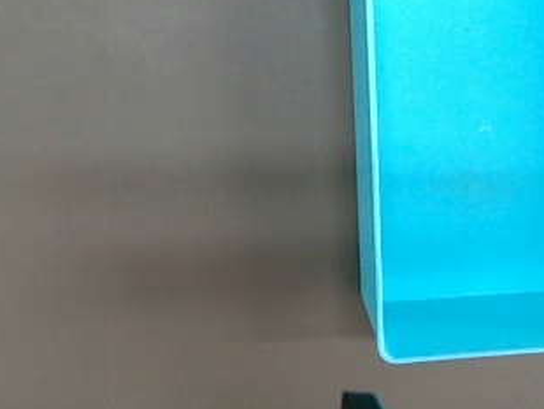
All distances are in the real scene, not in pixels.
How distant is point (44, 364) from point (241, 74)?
321mm

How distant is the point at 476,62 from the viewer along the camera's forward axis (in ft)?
1.99

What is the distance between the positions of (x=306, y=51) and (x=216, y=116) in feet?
0.31

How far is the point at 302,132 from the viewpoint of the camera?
602 millimetres

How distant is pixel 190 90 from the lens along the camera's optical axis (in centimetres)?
58.2

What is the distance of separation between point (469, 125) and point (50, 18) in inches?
14.84

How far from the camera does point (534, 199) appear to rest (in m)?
0.64

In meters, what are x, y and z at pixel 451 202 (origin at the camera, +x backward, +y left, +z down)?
(-0.631, -0.159, -0.003)

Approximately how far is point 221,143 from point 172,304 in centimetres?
15.5

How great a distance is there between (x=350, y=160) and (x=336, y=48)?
0.326 ft

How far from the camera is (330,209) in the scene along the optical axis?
2.033 ft

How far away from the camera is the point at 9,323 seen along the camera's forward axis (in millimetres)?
607

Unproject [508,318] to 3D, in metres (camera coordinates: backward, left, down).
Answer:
(-0.607, -0.197, 0.095)

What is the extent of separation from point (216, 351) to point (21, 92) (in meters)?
0.29

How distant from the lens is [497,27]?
1.975 ft

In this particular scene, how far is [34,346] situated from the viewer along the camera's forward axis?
0.61m

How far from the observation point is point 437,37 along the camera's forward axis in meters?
0.60

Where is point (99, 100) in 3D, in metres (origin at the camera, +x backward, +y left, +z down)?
(-0.574, 0.150, -0.090)
